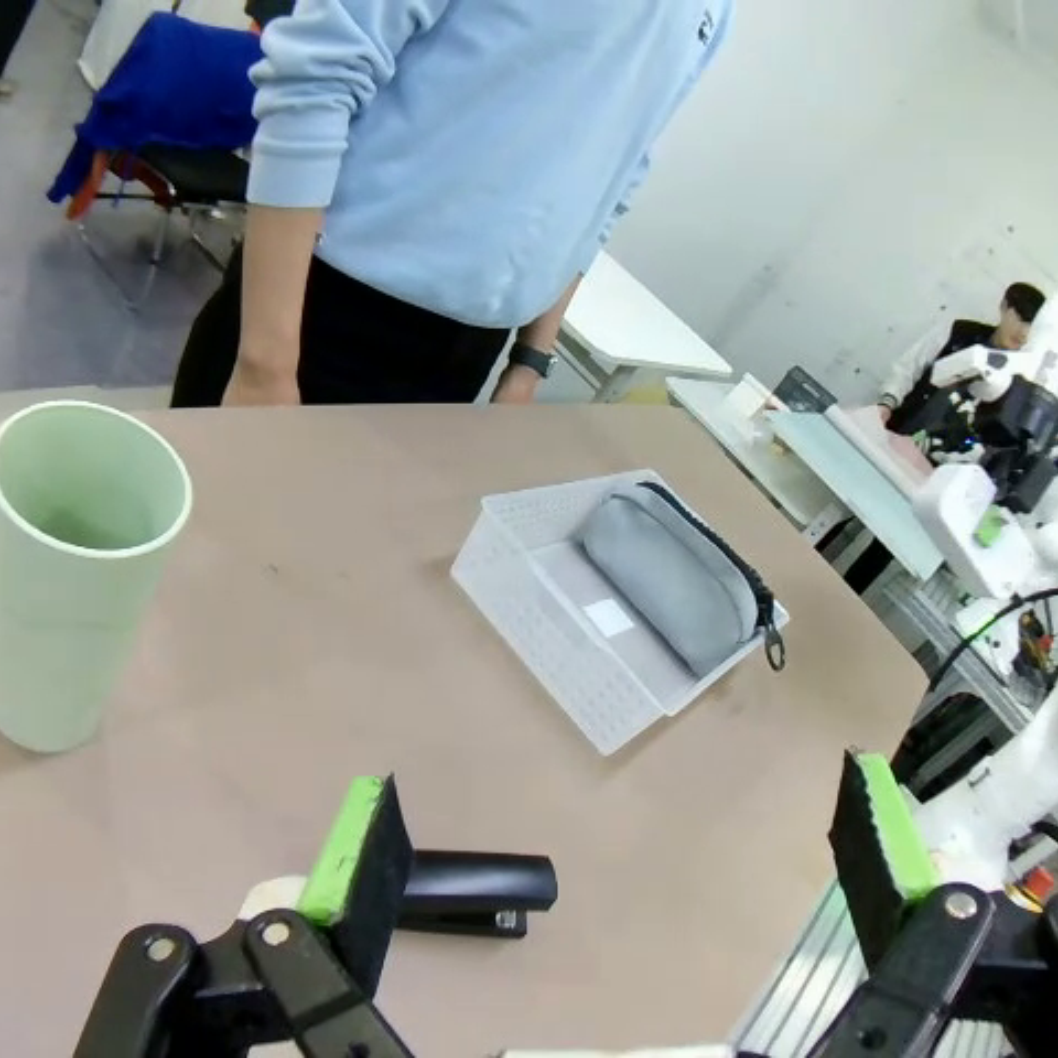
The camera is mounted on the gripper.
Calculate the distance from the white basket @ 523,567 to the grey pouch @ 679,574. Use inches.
8 inches

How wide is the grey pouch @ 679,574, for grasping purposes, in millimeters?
102 millimeters

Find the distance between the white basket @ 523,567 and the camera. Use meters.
0.58 meters

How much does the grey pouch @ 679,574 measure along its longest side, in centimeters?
19 centimeters

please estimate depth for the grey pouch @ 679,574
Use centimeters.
72 centimeters

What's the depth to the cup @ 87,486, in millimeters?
316 millimeters

